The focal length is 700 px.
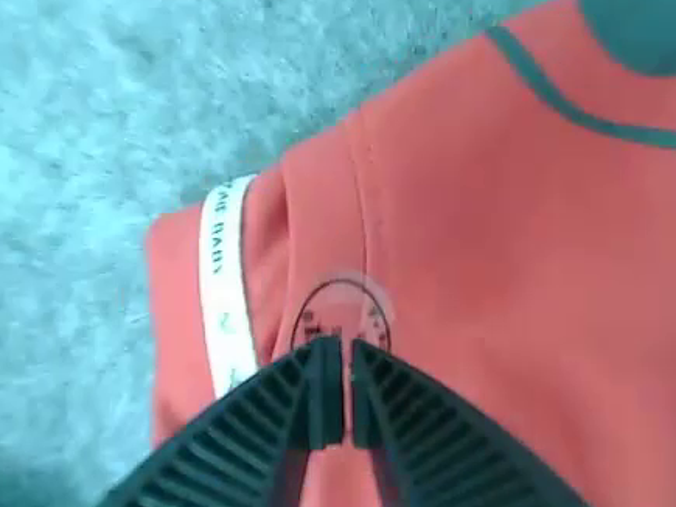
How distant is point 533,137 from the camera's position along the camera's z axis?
0.504 feet

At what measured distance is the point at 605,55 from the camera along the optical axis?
0.496 ft

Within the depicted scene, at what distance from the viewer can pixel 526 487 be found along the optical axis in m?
0.090

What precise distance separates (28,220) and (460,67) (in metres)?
0.119

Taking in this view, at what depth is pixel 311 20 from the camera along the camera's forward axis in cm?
17.3

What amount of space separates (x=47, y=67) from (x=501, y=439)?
0.496 feet

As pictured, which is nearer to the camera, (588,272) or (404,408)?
(404,408)

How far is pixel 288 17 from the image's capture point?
0.570ft

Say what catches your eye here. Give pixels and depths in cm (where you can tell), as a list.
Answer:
- white collar label (223, 276)
- red cloth (588, 255): 15.3 cm

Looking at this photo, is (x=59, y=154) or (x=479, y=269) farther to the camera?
(x=59, y=154)

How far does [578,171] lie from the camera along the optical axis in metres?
0.153

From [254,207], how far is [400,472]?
0.078 m

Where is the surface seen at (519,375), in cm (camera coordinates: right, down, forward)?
(4.1, 2.7, 15.6)

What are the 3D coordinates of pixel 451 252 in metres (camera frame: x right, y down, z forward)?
(0.025, 0.000, 0.156)

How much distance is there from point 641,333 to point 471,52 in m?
0.073

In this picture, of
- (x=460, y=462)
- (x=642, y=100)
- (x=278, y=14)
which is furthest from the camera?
(x=278, y=14)

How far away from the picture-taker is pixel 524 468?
93mm

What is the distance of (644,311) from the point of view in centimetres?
15.1
